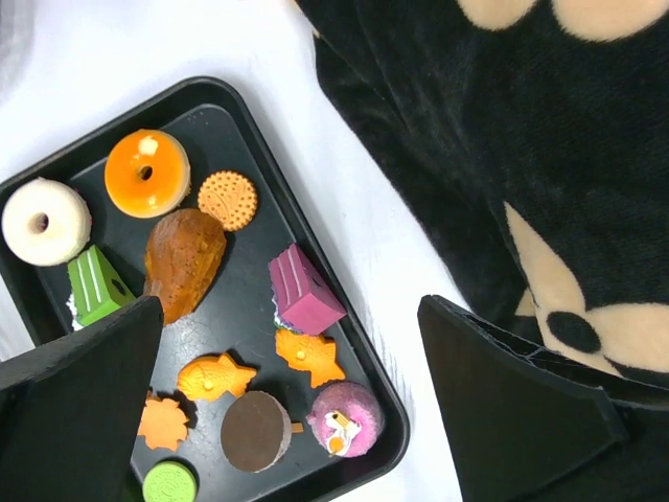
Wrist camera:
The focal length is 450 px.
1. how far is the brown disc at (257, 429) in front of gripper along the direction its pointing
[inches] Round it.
Roughly 1 in.
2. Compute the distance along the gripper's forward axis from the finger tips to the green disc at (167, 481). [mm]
5 mm more.
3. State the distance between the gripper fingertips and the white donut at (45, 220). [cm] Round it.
31 cm from the fingertips.
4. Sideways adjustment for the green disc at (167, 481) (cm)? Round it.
Looks like 10 cm left.
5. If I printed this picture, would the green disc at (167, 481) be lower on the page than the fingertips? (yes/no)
Yes.
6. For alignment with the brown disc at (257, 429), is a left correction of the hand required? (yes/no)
yes
